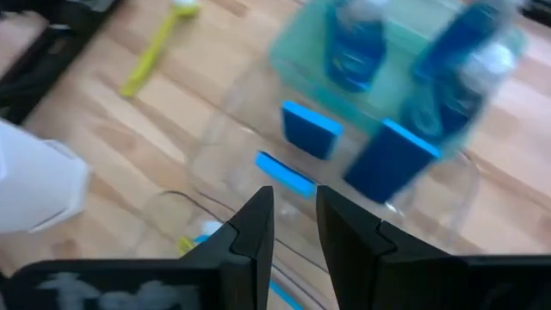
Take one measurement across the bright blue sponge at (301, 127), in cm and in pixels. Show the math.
Physical span ≈ 6.4 cm
Edges: (283, 118), (334, 143)
Apparent span = sqrt((334 - 283)^2 + (143 - 118)^2) = 57 px
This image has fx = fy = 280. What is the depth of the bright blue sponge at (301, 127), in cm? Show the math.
Distance from the camera = focal length * physical span / apparent span = 280 * 6.4 / 57 = 31.4 cm
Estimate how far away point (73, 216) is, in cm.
41.0
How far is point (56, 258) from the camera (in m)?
0.400
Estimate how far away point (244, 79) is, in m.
0.424
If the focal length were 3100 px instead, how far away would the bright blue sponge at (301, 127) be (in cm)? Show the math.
Distance from the camera = focal length * physical span / apparent span = 3100 * 6.4 / 57 = 348.1 cm
